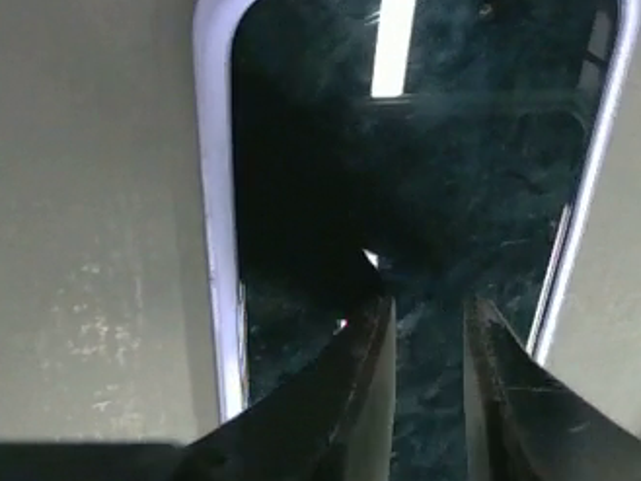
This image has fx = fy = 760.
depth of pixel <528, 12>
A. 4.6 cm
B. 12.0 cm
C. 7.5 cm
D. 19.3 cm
B.
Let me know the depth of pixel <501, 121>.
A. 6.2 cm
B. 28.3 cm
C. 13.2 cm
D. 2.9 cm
C.
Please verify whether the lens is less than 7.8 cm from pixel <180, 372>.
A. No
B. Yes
A.
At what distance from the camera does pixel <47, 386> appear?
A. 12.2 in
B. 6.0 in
B.
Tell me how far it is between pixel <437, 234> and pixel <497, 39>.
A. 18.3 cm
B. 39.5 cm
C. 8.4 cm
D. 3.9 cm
D.
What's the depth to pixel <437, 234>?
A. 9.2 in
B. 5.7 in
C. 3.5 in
B.
